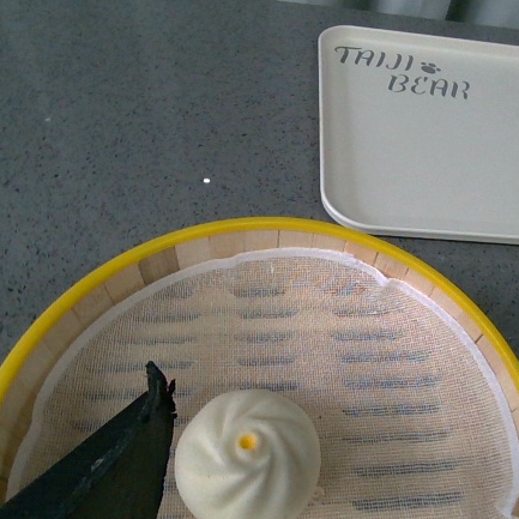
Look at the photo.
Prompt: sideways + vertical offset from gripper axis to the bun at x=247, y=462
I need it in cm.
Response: left 3.6 centimetres, down 6.9 centimetres

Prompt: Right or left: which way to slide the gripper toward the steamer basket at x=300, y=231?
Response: left

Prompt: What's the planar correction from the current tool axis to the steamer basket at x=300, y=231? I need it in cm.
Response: left 2.0 centimetres, down 2.4 centimetres

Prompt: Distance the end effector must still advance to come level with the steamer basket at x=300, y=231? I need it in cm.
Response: 14.9 centimetres

